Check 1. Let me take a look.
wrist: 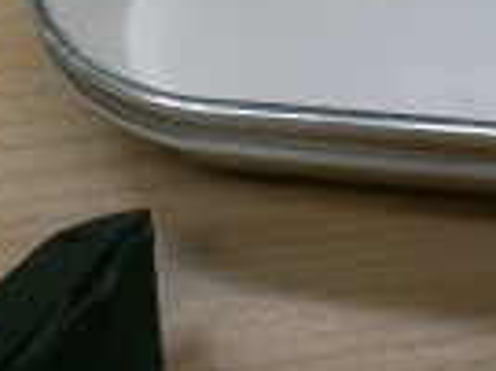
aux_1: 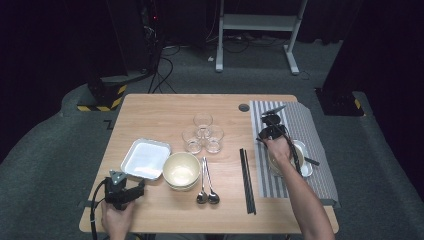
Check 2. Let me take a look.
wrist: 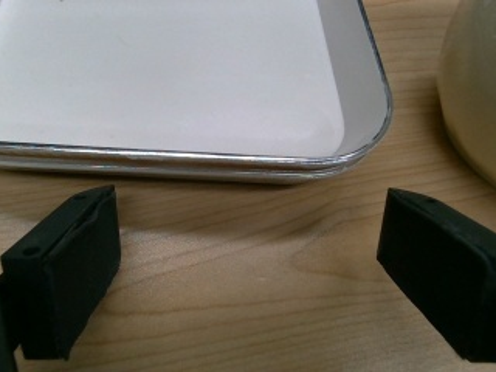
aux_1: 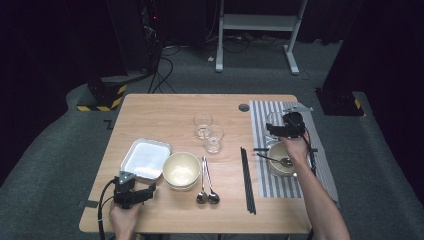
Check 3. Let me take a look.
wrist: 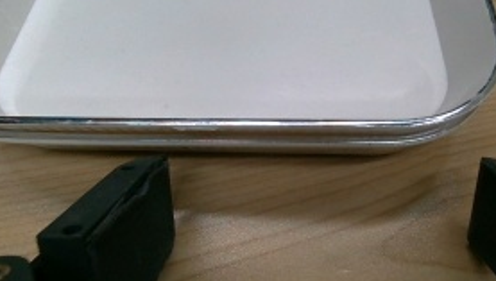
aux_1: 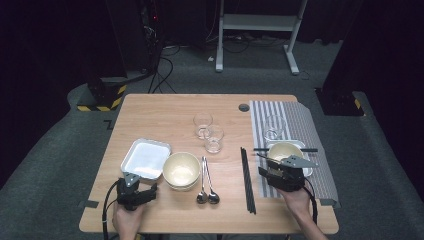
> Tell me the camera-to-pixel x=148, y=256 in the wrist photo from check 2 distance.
Roughly 10.1cm.
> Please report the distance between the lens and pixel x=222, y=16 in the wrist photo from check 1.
Roughly 13.0cm.
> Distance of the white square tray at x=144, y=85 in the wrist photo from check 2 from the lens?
Roughly 12.3cm.
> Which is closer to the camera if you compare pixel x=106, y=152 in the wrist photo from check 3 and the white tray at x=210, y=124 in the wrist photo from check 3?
The white tray at x=210, y=124 in the wrist photo from check 3.
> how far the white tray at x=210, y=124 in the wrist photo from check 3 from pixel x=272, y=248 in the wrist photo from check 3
Roughly 3.6cm.
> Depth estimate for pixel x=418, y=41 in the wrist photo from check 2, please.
Roughly 17.5cm.
